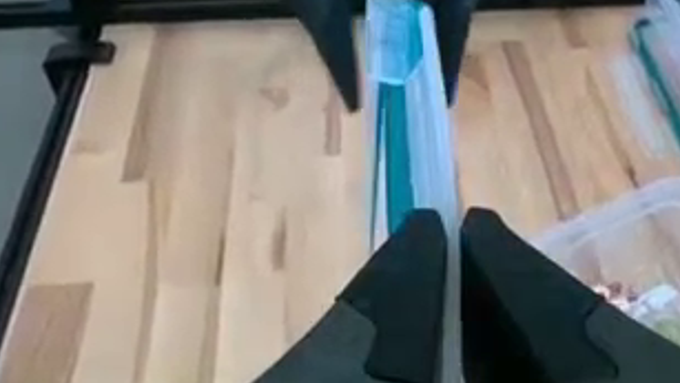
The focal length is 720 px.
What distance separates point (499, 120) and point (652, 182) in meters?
0.13

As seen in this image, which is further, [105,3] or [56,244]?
[105,3]

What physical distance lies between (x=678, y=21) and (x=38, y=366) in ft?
1.75

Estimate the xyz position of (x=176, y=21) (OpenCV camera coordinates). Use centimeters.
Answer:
(-16.1, -16.9, 70.5)

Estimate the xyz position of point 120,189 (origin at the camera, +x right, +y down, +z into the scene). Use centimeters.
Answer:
(-16.8, -0.3, 56.7)

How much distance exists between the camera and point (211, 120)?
0.61m

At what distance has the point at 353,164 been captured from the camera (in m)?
0.58

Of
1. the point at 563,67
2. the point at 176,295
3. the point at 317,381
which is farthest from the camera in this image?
the point at 563,67

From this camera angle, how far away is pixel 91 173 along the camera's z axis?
580 mm

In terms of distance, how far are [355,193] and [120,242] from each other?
0.18 meters

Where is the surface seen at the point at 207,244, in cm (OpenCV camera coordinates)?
(-9.5, 3.7, 53.3)

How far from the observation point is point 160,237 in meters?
0.54

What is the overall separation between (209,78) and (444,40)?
40.1 cm

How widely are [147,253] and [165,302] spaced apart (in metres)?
0.04

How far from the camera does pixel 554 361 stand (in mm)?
63

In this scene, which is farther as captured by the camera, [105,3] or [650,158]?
[105,3]

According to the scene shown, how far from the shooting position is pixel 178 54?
675 millimetres

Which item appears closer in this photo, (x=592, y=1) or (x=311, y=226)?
(x=311, y=226)

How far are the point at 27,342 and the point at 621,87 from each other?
0.51 m

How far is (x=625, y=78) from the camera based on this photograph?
2.082ft

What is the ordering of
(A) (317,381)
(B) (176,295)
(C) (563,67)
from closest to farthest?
(A) (317,381) < (B) (176,295) < (C) (563,67)

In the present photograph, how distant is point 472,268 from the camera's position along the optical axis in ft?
0.28

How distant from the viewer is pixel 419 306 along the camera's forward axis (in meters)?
0.07
